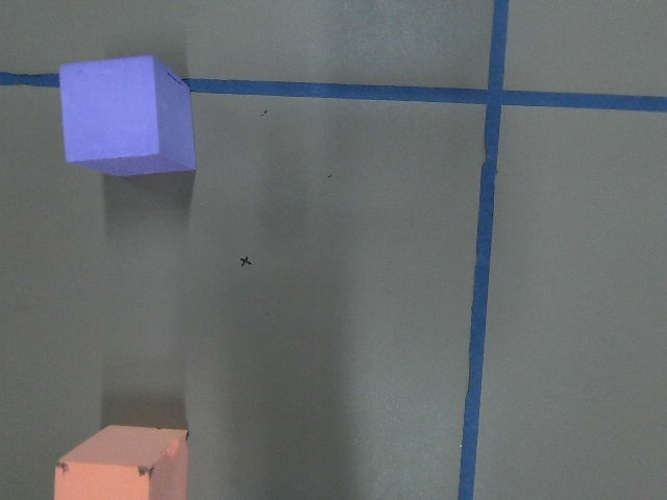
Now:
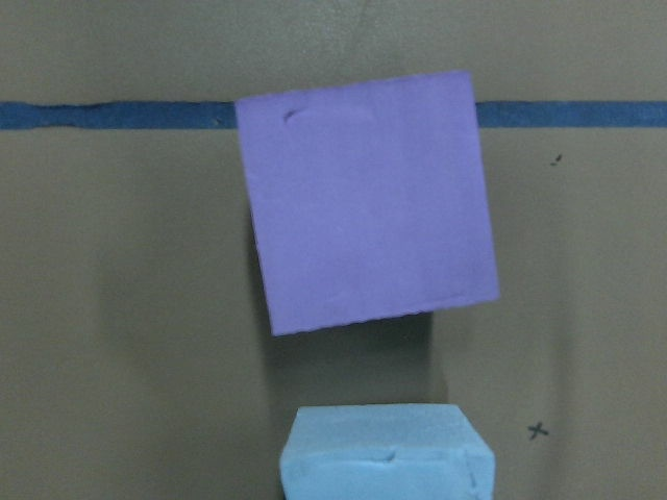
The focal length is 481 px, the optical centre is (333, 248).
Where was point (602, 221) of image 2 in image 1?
[289, 147]
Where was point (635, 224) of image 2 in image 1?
[308, 150]
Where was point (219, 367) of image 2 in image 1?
[84, 206]
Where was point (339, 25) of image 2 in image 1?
[156, 39]
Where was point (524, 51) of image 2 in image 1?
[250, 54]
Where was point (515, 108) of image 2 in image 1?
[243, 84]
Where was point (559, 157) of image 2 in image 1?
[265, 111]
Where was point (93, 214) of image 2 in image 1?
[33, 126]
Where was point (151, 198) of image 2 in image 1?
[60, 120]
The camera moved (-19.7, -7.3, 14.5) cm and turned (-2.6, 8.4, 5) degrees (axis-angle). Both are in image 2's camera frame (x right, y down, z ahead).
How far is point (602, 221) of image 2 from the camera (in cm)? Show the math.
In image 1: (289, 147)
Lens distortion: small
With the camera's turn undone = (289, 147) rotated by (2.6, -8.4, -5) degrees = (206, 129)
Parallax in x = 206 - 602 = -396 px
Pixels from centre = 206 - 333 = -127 px
Depth = (focal length * move right - pixels from centre * move ahead) / parallax = (481 * (-19.7) - (-127) * 14.5) / (-396) = (-9475.7 - (-1841.5)) / (-396) = -7634.2 / (-396) = 19.3 cm
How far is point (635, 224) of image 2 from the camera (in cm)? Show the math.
In image 1: (308, 150)
Lens distortion: small
With the camera's turn undone = (308, 150) rotated by (2.6, -8.4, -5) degrees = (226, 131)
Parallax in x = 226 - 635 = -409 px
Pixels from centre = 226 - 333 = -107 px
Depth = (focal length * move right - pixels from centre * move ahead) / parallax = (481 * (-19.7) - (-107) * 14.5) / (-409) = (-9475.7 - (-1551.5)) / (-409) = -7924.2 / (-409) = 19.4 cm
